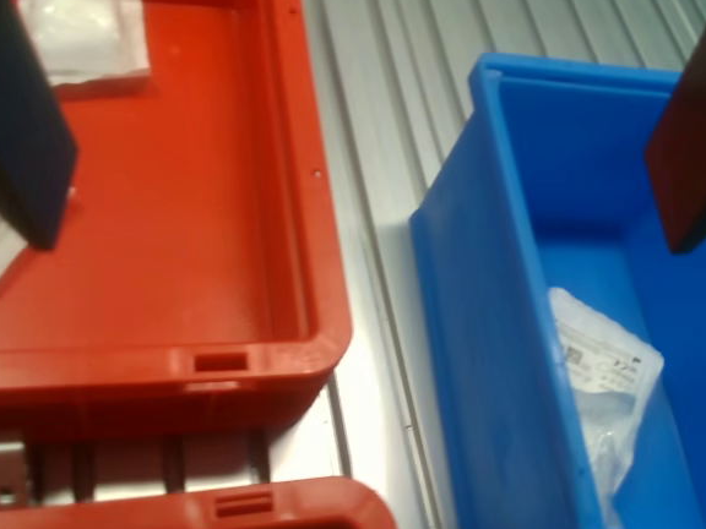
<question>Could you tell me how far apart the surface at (x=472, y=378) and the surface at (x=577, y=200) really are (cm)? Number only.</question>
<answer>14.9</answer>
<question>please estimate depth for the surface at (x=577, y=234)
I need it in cm. Number only.</question>
<answer>47.2</answer>
<question>Which object has the greater depth, the surface at (x=267, y=113) or the surface at (x=161, y=412)?</question>
<answer>surface at (x=267, y=113)</answer>
<question>Find the distance between the surface at (x=584, y=398) and the camera. I need it in cm. Number only.</question>
<answer>37.5</answer>
<question>How far back from the lens is the surface at (x=468, y=380) (cm)? Number only.</question>
<answer>36.8</answer>
<question>For the surface at (x=472, y=378) and the surface at (x=577, y=200), whose distance to the camera is larger?</question>
<answer>surface at (x=577, y=200)</answer>
<question>How far is the surface at (x=267, y=113) located from the surface at (x=161, y=412) (cm)? Number only.</question>
<answer>16.6</answer>
